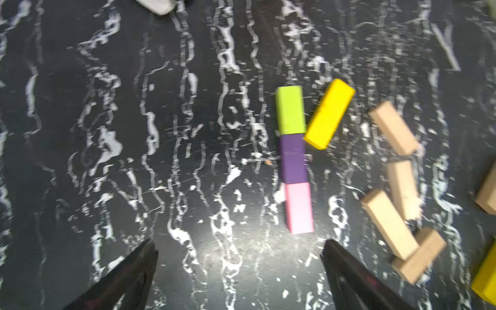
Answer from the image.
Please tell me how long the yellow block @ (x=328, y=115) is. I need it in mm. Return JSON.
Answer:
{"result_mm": 94}
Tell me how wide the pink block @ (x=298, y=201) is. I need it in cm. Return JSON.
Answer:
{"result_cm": 3.4}
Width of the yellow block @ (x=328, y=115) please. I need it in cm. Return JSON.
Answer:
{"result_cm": 3.5}
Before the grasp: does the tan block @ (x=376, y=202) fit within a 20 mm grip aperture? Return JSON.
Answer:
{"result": false}
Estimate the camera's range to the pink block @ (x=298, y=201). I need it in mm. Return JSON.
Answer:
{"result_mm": 226}
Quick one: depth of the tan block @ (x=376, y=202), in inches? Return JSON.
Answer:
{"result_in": 9.3}
